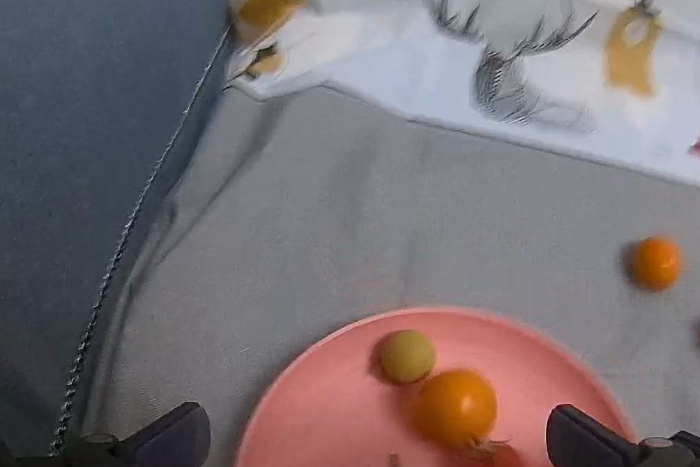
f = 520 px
Q1. In this picture, how far from the camera is the pink plate?
A1. approx. 23.6 cm

Q2. Quick check: the green fruit located at column 404, row 350 wider than 6.3 cm? (yes/no)
A2. no

Q3. Depth to the green fruit located at column 404, row 350, please.
A3. approx. 25.5 cm

